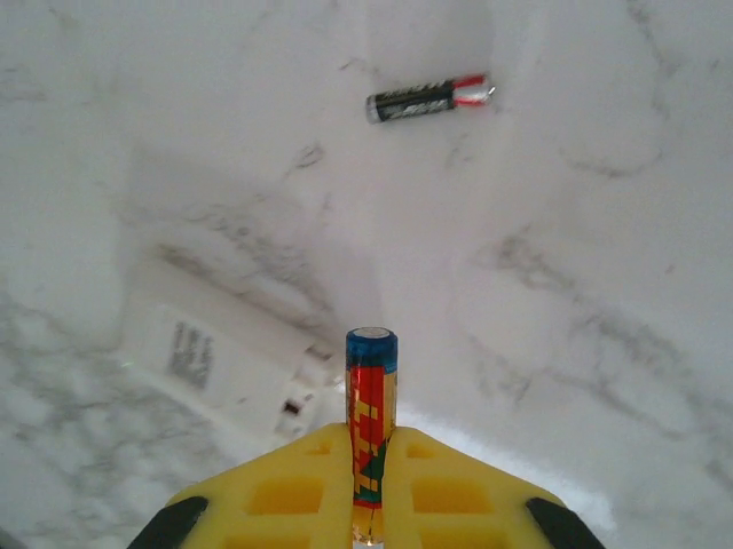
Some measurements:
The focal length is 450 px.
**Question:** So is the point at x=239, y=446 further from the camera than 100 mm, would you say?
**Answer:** yes

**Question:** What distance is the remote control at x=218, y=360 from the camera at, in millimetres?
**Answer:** 185 mm

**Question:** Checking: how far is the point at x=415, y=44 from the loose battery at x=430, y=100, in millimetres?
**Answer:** 25 mm

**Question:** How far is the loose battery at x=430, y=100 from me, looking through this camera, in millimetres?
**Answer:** 151 mm

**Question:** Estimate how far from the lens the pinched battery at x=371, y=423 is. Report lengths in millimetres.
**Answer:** 84 mm

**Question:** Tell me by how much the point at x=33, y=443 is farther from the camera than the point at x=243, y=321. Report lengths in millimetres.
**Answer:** 78 mm

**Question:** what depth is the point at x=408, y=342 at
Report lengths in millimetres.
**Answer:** 175 mm

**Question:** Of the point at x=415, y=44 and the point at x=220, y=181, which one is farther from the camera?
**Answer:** the point at x=220, y=181

